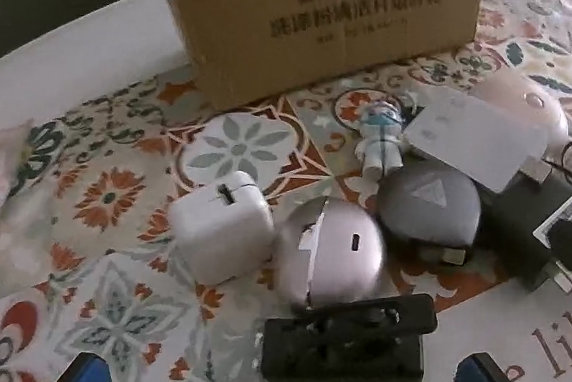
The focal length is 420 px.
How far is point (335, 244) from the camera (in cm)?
18.1
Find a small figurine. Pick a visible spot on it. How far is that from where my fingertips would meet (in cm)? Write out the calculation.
Where the fingertips would meet: pixel (281, 347), depth: about 13.1 cm
Small figurine: pixel (380, 147), depth: about 22.8 cm
Forward = object depth - fingertip depth = 22.8 - 13.1 = 9.7 cm
Right of the fingertips: about 5.5 cm
Down from the fingertips: about -8.5 cm
Total distance = sqrt(forward^2 + right^2 + down^2) = sqrt(9.7^2 + 5.5^2 + (-8.5)^2) = 14.0 cm
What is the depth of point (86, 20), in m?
0.504
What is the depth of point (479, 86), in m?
0.234
